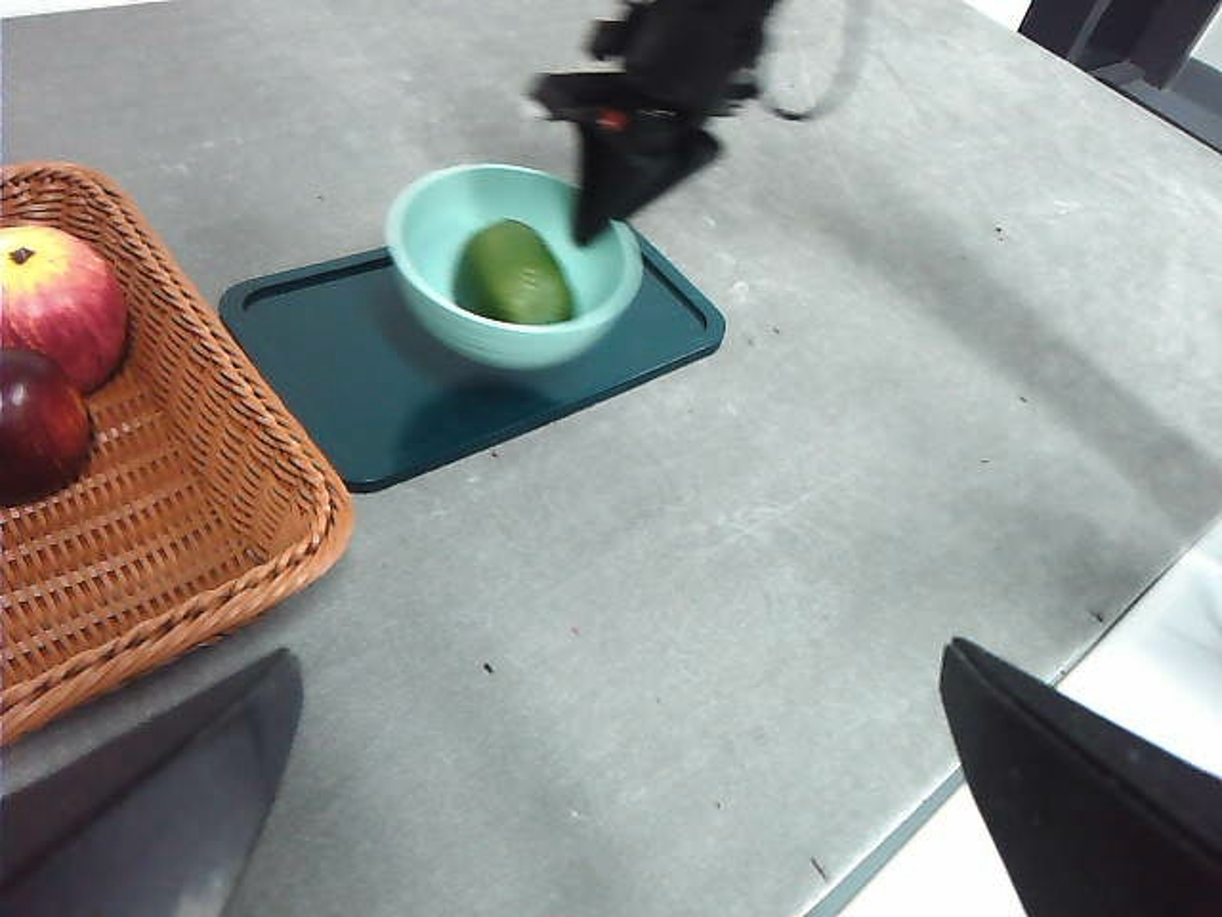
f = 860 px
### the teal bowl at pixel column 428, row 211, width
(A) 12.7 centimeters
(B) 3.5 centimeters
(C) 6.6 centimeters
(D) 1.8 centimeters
(A) 12.7 centimeters

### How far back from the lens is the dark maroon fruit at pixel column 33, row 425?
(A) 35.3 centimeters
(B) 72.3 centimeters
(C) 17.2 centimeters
(A) 35.3 centimeters

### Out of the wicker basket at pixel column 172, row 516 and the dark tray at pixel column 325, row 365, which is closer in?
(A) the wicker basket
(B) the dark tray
(A) the wicker basket

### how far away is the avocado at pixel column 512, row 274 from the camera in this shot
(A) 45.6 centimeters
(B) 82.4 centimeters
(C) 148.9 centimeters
(A) 45.6 centimeters

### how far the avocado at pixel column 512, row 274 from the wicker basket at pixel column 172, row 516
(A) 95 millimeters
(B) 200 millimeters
(B) 200 millimeters

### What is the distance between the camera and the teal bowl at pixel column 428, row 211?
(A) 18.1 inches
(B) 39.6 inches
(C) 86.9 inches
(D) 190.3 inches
(A) 18.1 inches

